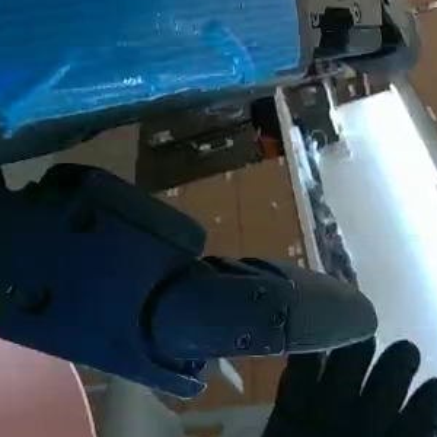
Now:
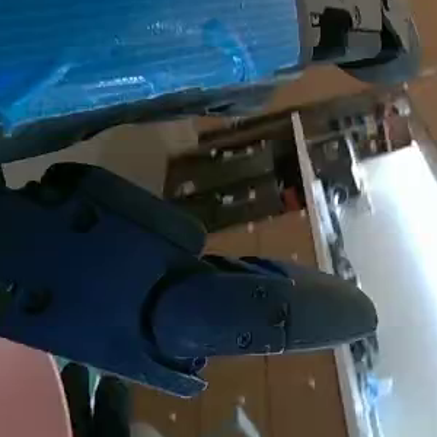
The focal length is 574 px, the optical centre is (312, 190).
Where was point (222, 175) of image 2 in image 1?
[198, 124]
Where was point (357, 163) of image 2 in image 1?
[335, 108]
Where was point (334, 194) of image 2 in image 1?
[312, 140]
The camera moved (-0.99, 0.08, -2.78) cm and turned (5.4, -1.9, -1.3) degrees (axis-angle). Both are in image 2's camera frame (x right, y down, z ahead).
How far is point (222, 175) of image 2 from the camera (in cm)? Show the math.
In image 1: (198, 124)
Lens distortion: small
Corrected for the turn = (198, 124) rotated by (-5.4, 1.9, 1.3) degrees = (219, 176)
Disparity in x = 219 - 222 = -3 px, too small to triangulate
Depth by eye ≈ 340.6 cm
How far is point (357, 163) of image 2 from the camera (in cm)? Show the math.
In image 1: (335, 108)
Lens distortion: small
Corrected for the turn = (335, 108) rotated by (-5.4, 1.9, 1.3) degrees = (355, 163)
Disparity in x = 355 - 357 = -2 px, too small to triangulate
Depth by eye ≈ 372.3 cm
